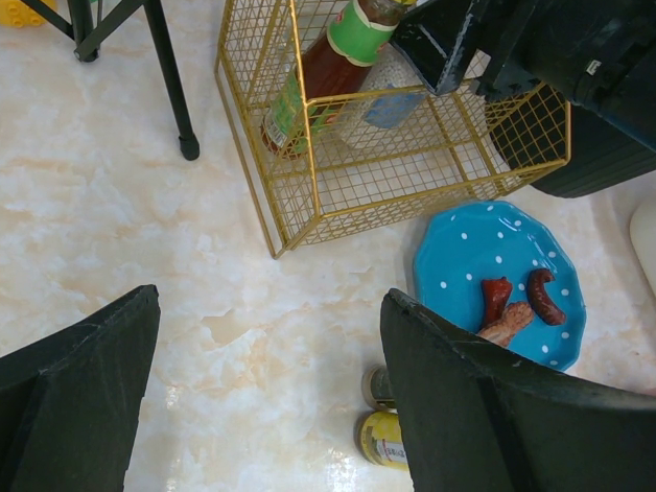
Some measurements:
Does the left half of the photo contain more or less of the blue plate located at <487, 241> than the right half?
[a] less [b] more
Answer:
a
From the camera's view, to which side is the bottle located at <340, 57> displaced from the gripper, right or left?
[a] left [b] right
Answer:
b
